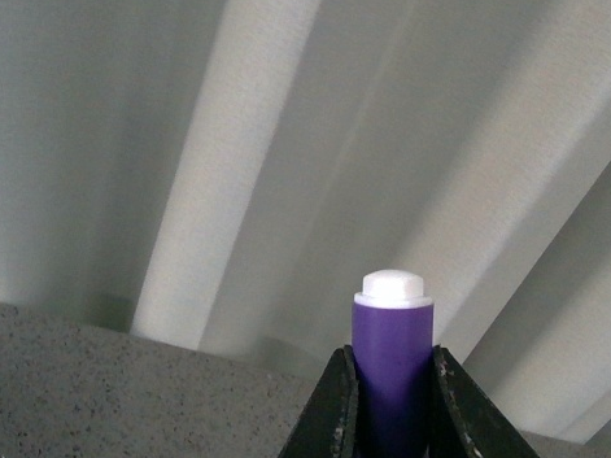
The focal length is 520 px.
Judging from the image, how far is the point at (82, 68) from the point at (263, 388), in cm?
22.8 cm.
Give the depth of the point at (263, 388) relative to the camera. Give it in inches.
14.1 in.
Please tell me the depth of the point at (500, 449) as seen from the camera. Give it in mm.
68 mm.
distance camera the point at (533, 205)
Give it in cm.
30.1 cm.
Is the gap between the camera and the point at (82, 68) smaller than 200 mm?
No.
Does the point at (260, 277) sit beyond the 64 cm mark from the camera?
No.
